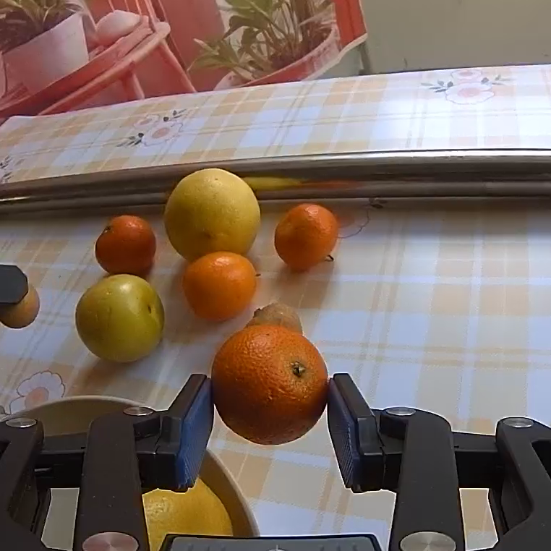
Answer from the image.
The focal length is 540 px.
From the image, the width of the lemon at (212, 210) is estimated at 5.4 centimetres.
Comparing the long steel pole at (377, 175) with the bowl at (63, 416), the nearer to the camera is the bowl.
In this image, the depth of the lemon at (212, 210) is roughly 28.8 centimetres.
